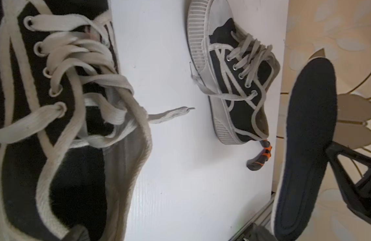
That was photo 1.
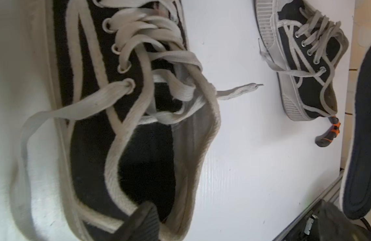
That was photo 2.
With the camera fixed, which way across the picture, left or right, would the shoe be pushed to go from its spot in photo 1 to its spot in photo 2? Right.
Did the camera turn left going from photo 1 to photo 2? Yes.
